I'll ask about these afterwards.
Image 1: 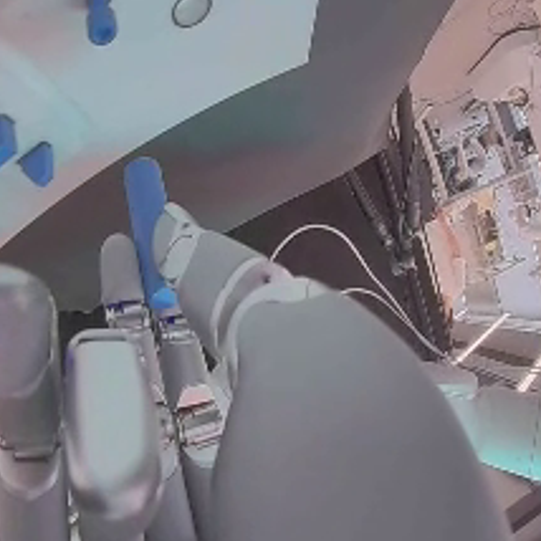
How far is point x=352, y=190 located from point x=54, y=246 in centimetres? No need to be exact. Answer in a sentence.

distance from point x=352, y=190 to point x=54, y=246 is roughly 58 centimeters

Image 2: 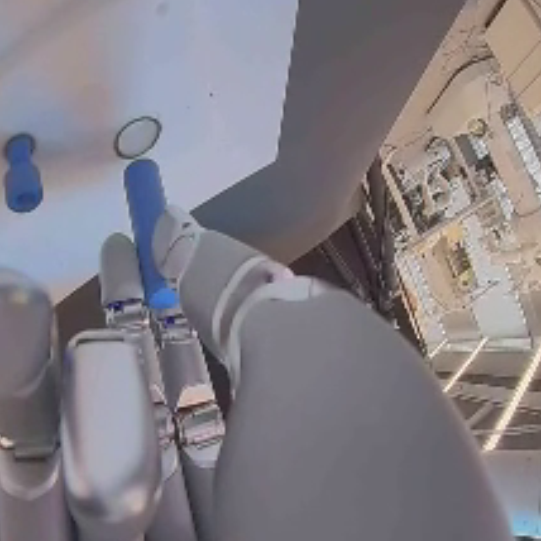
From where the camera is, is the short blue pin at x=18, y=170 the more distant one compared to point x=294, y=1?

No

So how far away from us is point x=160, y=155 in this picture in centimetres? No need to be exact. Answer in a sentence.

Along the camera's viewing axis, point x=160, y=155 is 17 centimeters out.

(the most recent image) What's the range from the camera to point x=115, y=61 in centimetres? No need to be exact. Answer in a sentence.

Point x=115, y=61 has a depth from the camera of 11 centimeters.

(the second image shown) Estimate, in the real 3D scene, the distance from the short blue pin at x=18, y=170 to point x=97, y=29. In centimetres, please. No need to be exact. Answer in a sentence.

From the short blue pin at x=18, y=170 to point x=97, y=29 it is 4 centimeters.

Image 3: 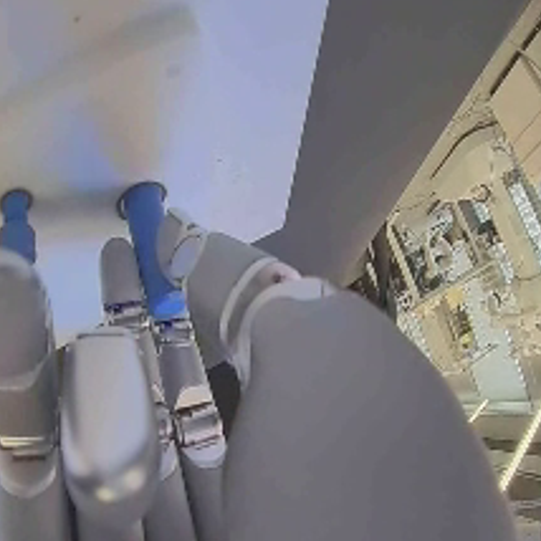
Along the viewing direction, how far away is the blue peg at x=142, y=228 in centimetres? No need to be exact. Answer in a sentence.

Looking through the camera, the blue peg at x=142, y=228 is about 13 centimeters away.

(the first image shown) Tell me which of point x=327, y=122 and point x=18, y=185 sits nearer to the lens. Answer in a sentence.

Between point x=327, y=122 and point x=18, y=185, the one closer to the camera is point x=18, y=185.

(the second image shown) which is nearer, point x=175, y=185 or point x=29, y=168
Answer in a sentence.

Of point x=175, y=185 and point x=29, y=168, nearest the camera position is point x=29, y=168.

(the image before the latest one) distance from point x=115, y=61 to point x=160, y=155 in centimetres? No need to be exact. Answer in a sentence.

The estimated distance from point x=160, y=155 to point x=115, y=61 is 6 centimeters.

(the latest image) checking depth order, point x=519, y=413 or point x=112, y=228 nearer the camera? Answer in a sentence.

Depth-wise, of point x=519, y=413 and point x=112, y=228, the nearer is point x=112, y=228.

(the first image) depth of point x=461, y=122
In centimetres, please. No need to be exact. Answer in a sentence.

The depth of point x=461, y=122 is 334 centimeters.

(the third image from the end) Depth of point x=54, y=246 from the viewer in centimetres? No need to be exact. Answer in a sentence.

The estimated depth of point x=54, y=246 from the camera is 34 centimeters.

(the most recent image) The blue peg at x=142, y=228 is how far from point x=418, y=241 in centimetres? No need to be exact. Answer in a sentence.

The distance separating point x=418, y=241 and the blue peg at x=142, y=228 is roughly 394 centimeters.

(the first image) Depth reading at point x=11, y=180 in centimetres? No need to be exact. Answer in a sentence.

The camera sees point x=11, y=180 at a depth of 20 centimeters.

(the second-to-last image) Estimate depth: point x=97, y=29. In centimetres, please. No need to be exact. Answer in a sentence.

From where the picture was taken, point x=97, y=29 is about 9 centimeters away.

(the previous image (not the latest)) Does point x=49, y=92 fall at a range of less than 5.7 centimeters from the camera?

No

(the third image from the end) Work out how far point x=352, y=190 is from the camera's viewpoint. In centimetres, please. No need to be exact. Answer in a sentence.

Measured from the camera, point x=352, y=190 is 73 centimeters away.

